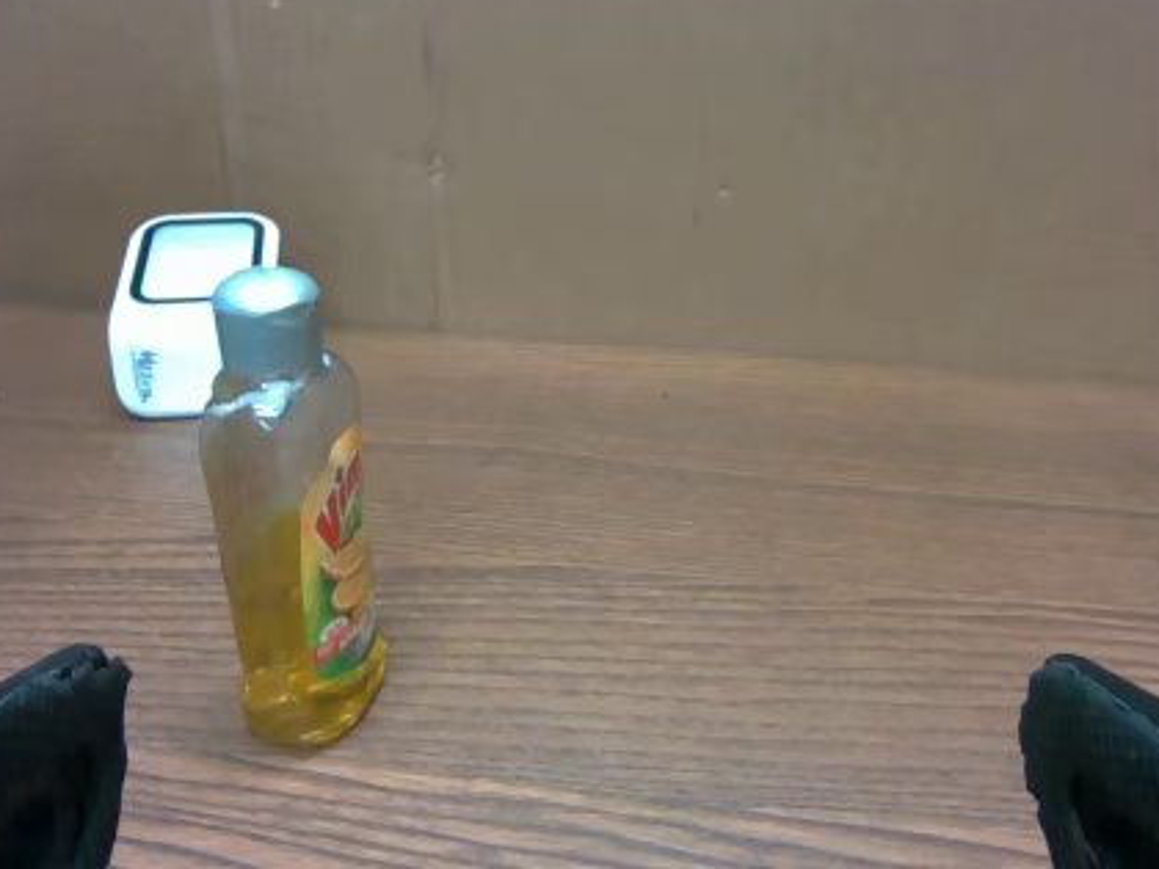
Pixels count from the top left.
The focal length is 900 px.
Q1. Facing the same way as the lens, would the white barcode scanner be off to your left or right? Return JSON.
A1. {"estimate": "left"}

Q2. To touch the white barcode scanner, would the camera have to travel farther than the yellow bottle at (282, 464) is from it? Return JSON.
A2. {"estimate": "yes"}

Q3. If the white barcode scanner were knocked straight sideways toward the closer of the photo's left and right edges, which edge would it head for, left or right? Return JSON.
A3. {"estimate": "left"}

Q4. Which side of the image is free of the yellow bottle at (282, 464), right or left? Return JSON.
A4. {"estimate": "right"}

